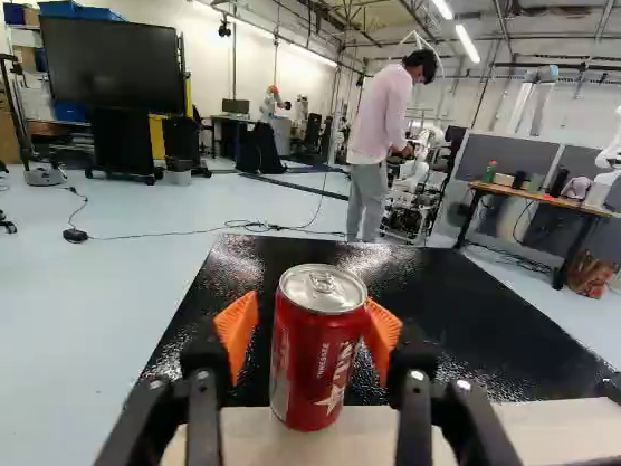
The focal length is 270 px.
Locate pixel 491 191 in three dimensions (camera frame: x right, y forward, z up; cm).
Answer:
(172.9, 258.4, 38.6)

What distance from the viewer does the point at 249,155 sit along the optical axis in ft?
18.588

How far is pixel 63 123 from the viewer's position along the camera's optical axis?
4233 millimetres

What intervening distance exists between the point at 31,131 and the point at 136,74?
2.660 m

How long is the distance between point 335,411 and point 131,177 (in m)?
4.958

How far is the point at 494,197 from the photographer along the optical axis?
3.040 metres

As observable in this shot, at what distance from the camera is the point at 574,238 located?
2.593 metres

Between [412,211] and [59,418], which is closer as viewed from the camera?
[59,418]

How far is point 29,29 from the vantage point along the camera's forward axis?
3265mm

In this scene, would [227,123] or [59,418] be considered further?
[227,123]

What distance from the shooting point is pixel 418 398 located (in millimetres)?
106

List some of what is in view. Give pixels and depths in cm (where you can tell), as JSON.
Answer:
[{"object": "silver lid", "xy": [323, 292]}, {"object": "pale strip", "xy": [556, 433], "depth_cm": 18.8}]

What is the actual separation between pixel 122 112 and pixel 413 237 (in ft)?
12.479

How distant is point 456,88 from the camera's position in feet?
22.778

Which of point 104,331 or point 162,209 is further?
point 162,209

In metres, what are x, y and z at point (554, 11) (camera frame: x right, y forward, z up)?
(5.018, 5.661, 4.552)

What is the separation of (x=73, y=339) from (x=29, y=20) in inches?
166.51

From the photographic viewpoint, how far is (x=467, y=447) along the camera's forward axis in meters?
0.094
